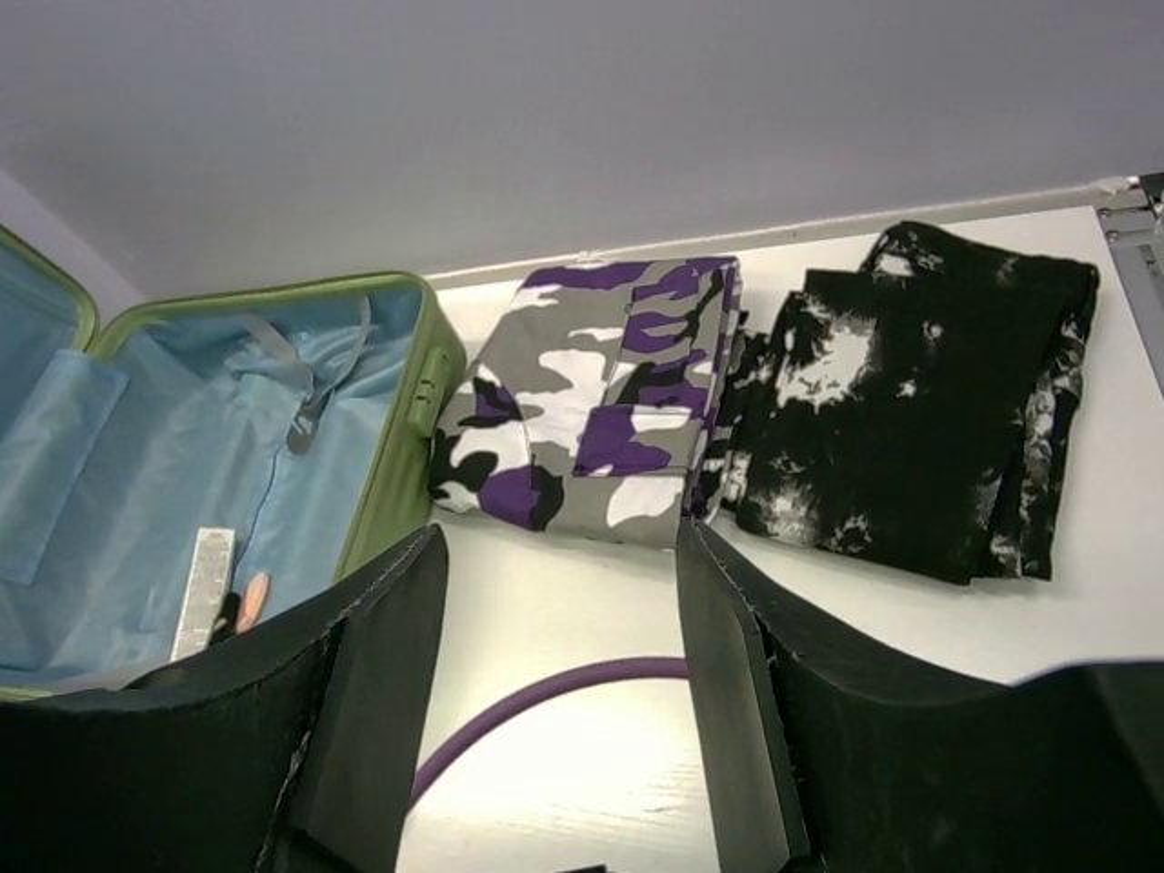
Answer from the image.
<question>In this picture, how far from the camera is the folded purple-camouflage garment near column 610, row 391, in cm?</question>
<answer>63.5 cm.</answer>
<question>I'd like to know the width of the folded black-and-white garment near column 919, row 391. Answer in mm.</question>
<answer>247 mm.</answer>
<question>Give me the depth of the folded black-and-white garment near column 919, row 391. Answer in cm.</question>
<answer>54.4 cm.</answer>
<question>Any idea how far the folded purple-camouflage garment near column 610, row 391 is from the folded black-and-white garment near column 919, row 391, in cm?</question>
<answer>24.9 cm.</answer>
